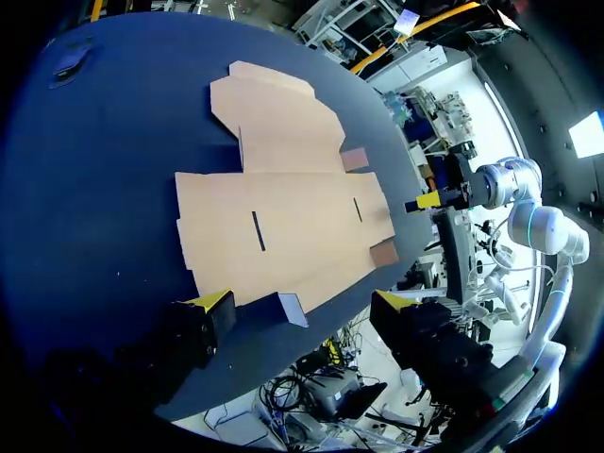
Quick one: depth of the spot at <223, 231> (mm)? 184 millimetres
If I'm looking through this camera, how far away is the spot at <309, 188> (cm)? 27.4 centimetres
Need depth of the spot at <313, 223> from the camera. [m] 0.264 metres
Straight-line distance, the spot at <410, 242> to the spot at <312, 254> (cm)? 33.5 centimetres
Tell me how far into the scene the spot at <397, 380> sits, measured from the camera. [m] 1.571 metres
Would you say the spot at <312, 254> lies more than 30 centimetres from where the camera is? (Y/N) N
